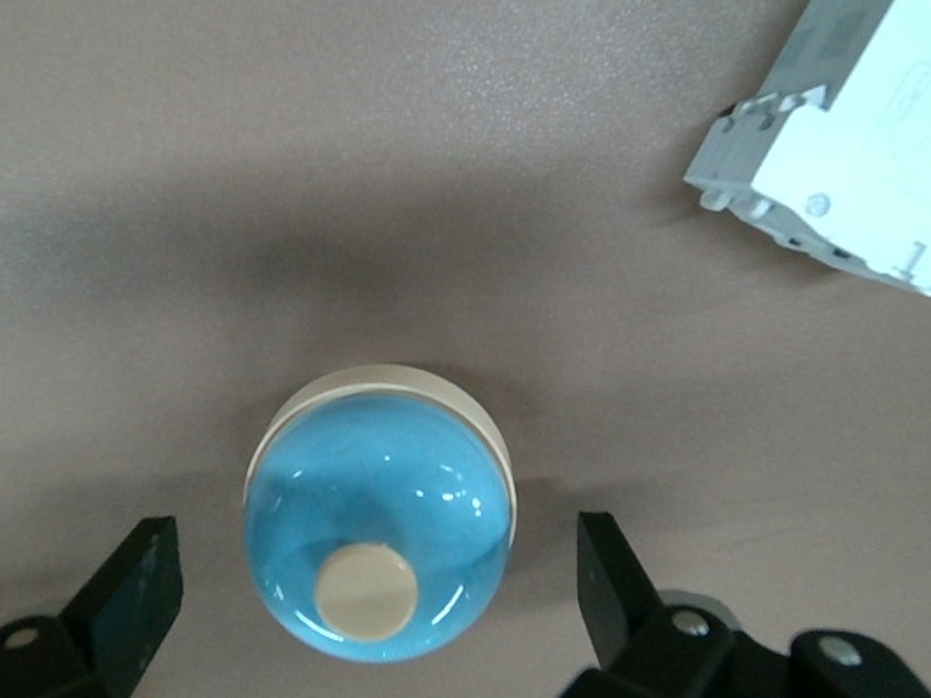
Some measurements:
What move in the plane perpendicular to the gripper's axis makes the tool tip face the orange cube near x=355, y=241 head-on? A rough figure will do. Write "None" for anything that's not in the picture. None
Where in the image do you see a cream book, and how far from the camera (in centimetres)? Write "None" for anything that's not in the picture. None
